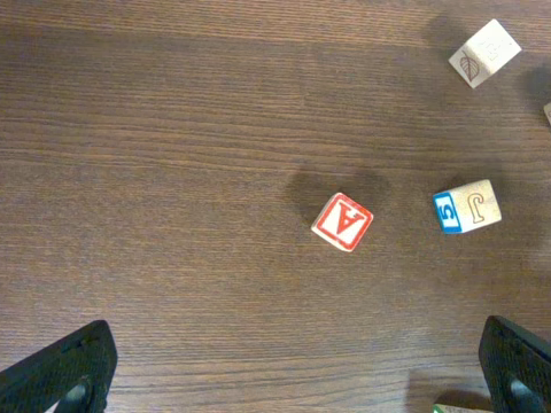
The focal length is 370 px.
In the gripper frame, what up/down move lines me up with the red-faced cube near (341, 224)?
down: 4.8 cm
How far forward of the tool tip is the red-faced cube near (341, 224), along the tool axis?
14.9 cm
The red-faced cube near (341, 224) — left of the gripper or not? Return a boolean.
false
